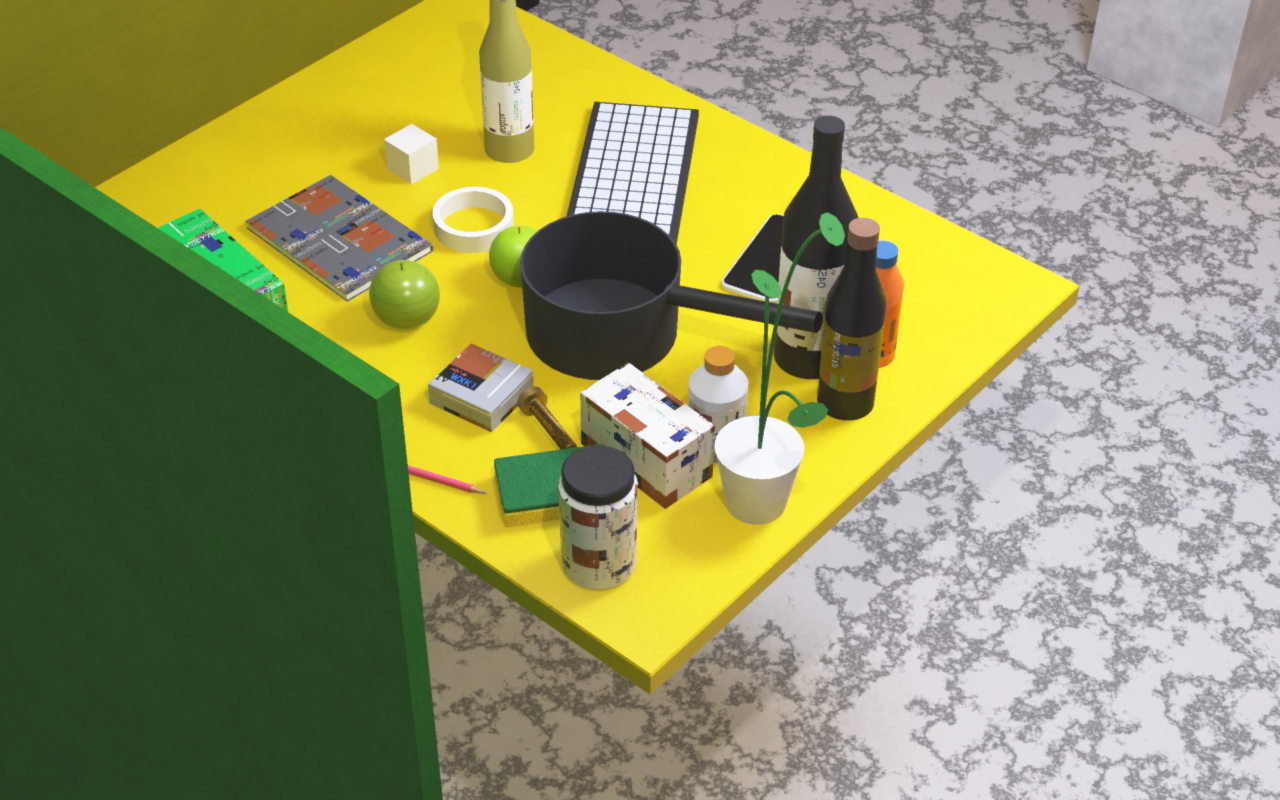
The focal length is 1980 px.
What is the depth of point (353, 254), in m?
2.225
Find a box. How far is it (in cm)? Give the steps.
Location: (649, 433)
Endpoints: (588, 388), (707, 480)
Span in the image = sqrt((707 - 588)^2 + (480 - 388)^2) = 150 px
Real span ≈ 14.9 cm
Depth = focal length * real span / span in the image = 1980 * 14.9 / 150 = 196.7 cm
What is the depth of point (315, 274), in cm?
220.9
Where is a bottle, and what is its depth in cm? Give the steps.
Location: (853, 328)
Endpoints: (825, 316), (883, 322)
Span in the image = sqrt((883 - 825)^2 + (322 - 316)^2) = 58 px
Real span ≈ 5.7 cm
Depth = focal length * real span / span in the image = 1980 * 5.7 / 58 = 194.6 cm
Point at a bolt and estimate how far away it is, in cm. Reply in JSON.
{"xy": [538, 408], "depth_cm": 203.1}
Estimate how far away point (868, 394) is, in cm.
203.5
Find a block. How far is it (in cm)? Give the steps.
Location: (411, 154)
Endpoints: (387, 168), (436, 139)
Span in the image = sqrt((436 - 387)^2 + (168 - 139)^2) = 57 px
Real span ≈ 7.0 cm
Depth = focal length * real span / span in the image = 1980 * 7.0 / 57 = 243.2 cm
